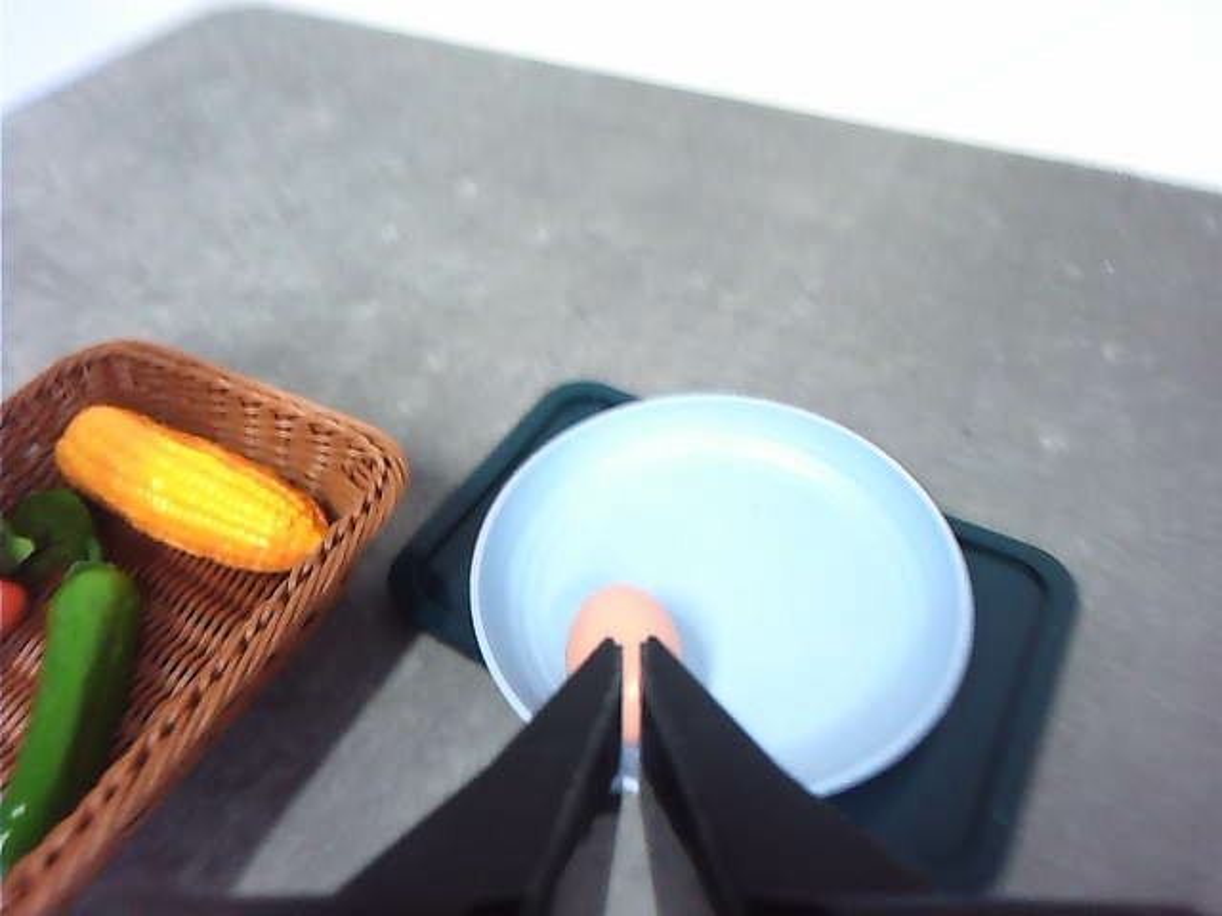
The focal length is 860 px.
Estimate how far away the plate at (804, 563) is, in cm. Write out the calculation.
Actual span ≈ 20.0 cm
Edges: (485, 518), (971, 642)
Span in pixels = √((971 − 485)² + (642 − 518)²) = 502 px
Depth = focal length × actual span / span in pixels = 860 × 20.0 / 502 = 34.3 cm
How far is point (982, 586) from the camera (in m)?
0.372
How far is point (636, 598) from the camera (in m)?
0.335
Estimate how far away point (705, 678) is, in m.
0.344
